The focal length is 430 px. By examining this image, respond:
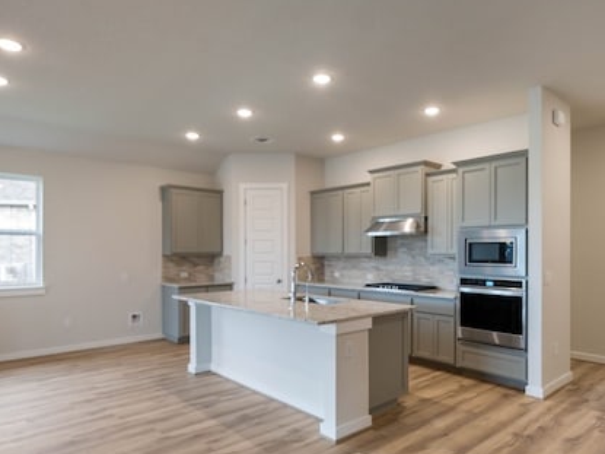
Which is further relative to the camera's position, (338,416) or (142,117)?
(142,117)

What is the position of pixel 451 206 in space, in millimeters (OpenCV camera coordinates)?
(1784, -237, 4969)

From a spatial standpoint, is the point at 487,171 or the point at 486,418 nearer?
the point at 486,418

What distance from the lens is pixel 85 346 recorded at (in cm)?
626

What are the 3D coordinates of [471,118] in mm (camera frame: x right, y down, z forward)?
(1956, -1233, 4816)

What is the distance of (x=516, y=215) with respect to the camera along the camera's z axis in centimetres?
399

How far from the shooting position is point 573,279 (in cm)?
488

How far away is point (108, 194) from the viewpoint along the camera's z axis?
6.59 meters

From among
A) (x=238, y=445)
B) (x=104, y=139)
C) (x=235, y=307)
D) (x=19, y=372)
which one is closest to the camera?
(x=238, y=445)

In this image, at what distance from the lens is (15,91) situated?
4.38m

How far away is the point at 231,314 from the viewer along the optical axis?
15.3 feet

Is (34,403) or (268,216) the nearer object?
(34,403)

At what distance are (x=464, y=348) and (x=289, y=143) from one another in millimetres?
3614

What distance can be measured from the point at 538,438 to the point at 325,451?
1.54m

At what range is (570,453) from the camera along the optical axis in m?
2.63

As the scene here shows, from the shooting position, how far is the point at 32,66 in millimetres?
3776

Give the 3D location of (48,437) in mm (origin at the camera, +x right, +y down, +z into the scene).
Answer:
(-1836, 1547, 3293)

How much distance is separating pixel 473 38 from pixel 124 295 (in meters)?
5.77

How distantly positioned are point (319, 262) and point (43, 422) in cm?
431

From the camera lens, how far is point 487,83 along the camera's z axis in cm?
376

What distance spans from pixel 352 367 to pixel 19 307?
4.77 m

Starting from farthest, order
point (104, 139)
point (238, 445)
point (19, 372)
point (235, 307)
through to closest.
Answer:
point (104, 139) → point (19, 372) → point (235, 307) → point (238, 445)

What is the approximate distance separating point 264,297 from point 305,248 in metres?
2.49
